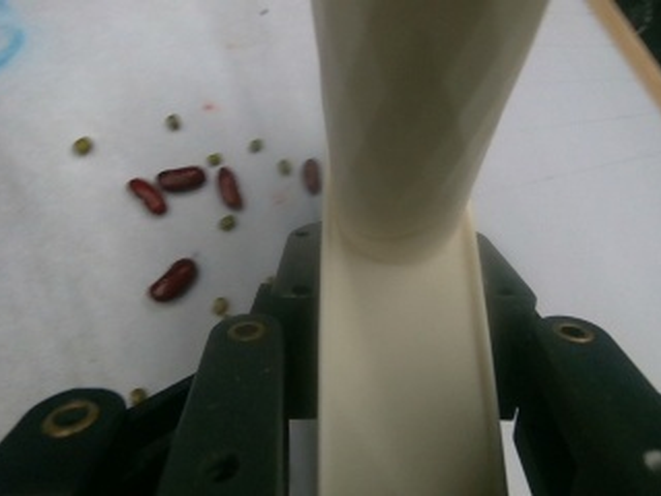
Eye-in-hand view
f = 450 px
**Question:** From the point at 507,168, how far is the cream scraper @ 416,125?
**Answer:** 6.9 inches

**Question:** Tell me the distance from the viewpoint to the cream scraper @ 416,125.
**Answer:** 2.4 inches

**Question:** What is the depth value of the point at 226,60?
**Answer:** 7.1 inches

